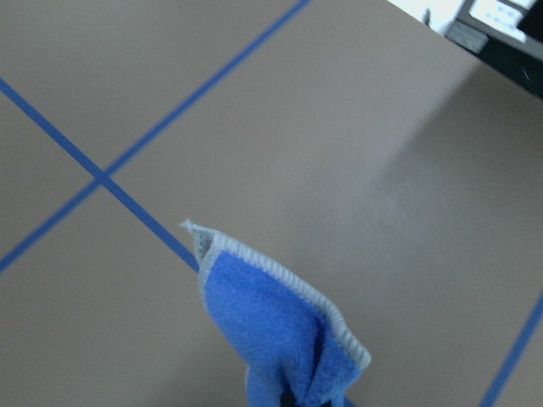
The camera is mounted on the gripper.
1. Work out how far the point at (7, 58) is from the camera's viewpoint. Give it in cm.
It's about 43.5 centimetres away.
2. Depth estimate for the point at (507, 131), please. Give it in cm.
43.7 centimetres or so.
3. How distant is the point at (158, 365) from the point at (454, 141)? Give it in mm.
Somewhere around 373 millimetres.
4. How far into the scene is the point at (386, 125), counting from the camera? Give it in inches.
Close to 17.0 inches.
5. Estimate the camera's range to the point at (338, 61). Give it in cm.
45.8 centimetres.
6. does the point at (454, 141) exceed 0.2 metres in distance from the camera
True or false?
true
